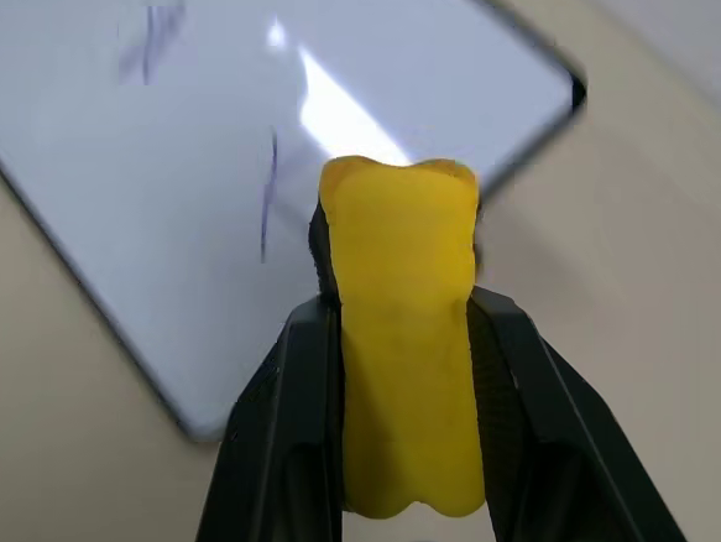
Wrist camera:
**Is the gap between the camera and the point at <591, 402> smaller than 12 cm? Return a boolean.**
true

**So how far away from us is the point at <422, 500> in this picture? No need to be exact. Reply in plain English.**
I'd estimate 8 cm.

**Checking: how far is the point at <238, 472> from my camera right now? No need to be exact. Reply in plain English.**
Depth: 6 cm.

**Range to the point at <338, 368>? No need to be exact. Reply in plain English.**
I'd say 8 cm.

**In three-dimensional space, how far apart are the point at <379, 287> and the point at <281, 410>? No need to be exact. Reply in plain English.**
3 cm

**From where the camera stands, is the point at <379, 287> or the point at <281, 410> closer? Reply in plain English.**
The point at <281, 410> is in front.

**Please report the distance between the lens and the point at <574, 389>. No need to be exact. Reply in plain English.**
Depth: 7 cm.

